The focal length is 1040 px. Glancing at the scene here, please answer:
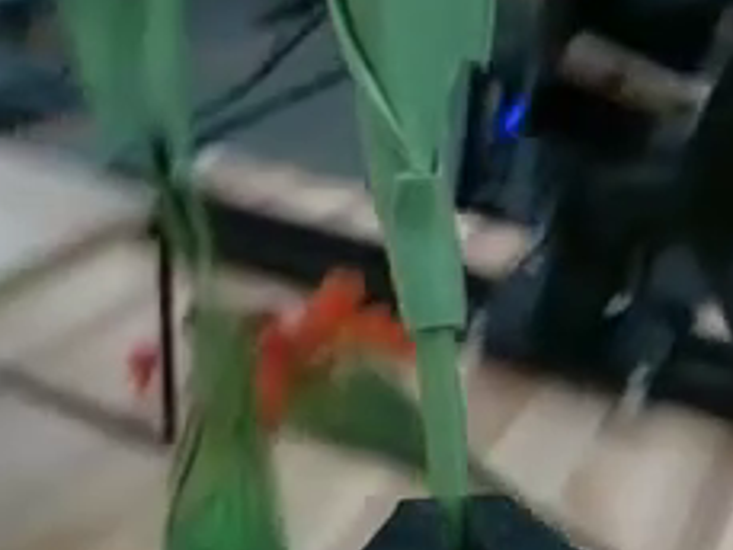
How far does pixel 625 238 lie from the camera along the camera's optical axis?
627 mm

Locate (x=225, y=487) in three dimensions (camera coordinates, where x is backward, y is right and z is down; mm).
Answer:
(-473, -65, 99)

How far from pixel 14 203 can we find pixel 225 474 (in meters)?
0.16

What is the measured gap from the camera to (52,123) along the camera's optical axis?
326.3 cm

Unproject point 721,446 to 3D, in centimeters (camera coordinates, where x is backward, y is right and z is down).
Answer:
(-61.7, 21.4, 10.4)

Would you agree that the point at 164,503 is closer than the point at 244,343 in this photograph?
No

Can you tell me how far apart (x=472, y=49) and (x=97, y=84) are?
32.7cm

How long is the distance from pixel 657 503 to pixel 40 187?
1.197ft

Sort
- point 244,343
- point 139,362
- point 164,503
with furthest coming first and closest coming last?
point 139,362, point 164,503, point 244,343

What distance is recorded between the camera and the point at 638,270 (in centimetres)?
65.1

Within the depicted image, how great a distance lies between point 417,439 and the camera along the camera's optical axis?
58.3 cm

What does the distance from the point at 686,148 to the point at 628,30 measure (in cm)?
3.6

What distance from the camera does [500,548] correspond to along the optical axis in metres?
0.09

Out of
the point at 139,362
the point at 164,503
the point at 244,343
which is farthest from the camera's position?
the point at 139,362

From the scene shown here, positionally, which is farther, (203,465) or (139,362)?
(139,362)

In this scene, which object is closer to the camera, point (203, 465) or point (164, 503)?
point (203, 465)

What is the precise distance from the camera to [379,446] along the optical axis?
22.88 inches

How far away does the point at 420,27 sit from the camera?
0.12m

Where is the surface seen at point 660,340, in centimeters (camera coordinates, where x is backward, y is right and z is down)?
(-65.7, 18.7, 4.3)

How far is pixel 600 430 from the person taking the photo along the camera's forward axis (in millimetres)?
622

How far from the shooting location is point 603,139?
305 millimetres

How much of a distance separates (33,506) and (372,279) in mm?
302
